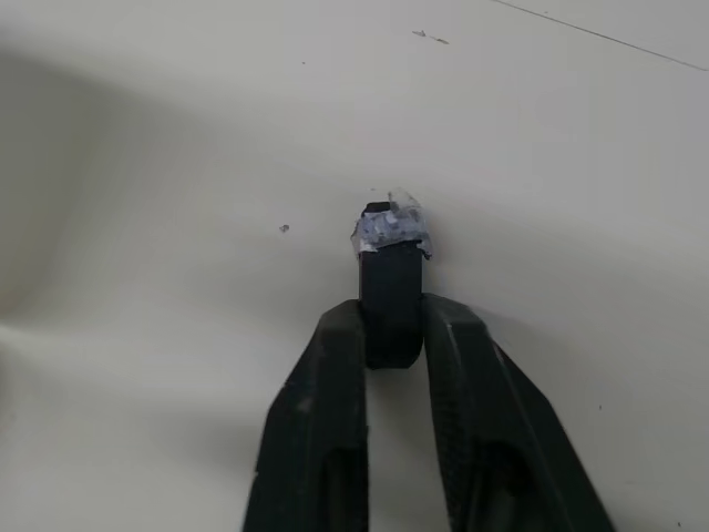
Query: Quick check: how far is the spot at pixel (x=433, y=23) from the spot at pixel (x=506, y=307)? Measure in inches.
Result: 3
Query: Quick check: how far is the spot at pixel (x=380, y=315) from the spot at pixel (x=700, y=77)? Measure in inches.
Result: 5
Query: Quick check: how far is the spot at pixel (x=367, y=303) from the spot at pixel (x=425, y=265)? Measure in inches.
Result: 1
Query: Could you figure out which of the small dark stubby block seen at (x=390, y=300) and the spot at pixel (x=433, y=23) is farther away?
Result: spot at pixel (x=433, y=23)
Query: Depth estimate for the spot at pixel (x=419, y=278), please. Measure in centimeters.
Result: 9
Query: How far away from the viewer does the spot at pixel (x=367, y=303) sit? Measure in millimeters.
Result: 92
